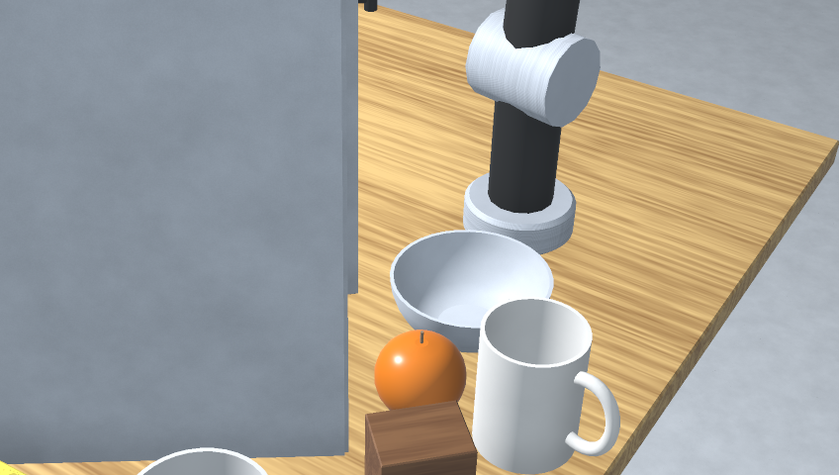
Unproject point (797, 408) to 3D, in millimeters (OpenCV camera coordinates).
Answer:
(715, 323, 2171)

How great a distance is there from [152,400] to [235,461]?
0.119 metres

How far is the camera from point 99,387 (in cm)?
77.5

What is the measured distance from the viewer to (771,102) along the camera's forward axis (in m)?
3.190

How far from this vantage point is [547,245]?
103.1cm

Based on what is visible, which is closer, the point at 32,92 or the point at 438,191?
the point at 32,92

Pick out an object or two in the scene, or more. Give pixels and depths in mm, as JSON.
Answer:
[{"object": "bowl", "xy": [464, 281], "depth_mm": 980}]

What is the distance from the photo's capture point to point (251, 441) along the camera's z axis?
81.3 cm

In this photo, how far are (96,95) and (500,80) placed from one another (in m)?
0.400

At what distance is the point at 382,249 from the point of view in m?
1.038

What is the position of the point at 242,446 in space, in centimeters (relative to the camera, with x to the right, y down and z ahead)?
(-12.5, 14.9, 81.6)

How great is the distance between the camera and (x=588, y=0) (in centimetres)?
373.6

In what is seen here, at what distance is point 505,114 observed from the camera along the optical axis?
985 mm

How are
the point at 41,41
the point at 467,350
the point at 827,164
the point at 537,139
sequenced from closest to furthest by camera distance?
the point at 41,41 → the point at 467,350 → the point at 537,139 → the point at 827,164

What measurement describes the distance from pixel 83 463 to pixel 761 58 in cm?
297.1

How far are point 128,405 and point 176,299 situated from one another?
0.100 m

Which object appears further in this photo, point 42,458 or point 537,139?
point 537,139

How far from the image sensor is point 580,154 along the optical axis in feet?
3.898
